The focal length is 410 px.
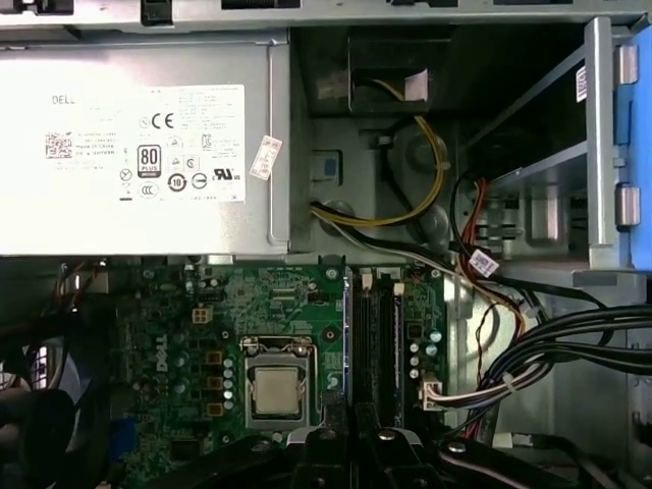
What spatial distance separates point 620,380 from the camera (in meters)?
0.290

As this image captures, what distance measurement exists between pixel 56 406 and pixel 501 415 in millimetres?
283

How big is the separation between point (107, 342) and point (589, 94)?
0.266 metres

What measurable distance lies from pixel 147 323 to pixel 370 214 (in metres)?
0.179

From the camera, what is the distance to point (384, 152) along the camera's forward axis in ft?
0.962

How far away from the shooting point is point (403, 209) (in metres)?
0.294

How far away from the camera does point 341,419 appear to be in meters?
0.124

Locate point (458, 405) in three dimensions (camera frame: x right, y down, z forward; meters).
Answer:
(0.079, 0.092, 0.234)

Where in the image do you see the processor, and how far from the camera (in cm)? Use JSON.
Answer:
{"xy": [277, 389], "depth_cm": 28.0}

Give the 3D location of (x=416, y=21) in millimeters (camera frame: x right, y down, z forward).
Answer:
(31, -77, 137)

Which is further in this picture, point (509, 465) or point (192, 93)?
point (192, 93)

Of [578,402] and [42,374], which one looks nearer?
[42,374]

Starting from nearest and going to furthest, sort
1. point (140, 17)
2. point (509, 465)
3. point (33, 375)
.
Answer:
1. point (509, 465)
2. point (140, 17)
3. point (33, 375)

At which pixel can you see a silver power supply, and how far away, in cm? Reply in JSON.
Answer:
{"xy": [132, 154], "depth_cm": 14.7}

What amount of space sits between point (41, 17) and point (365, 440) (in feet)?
0.572

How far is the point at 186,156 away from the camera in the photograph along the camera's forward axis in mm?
146

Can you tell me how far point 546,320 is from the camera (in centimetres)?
23.2

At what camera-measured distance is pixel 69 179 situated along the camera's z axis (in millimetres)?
148

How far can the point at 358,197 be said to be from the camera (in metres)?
0.295
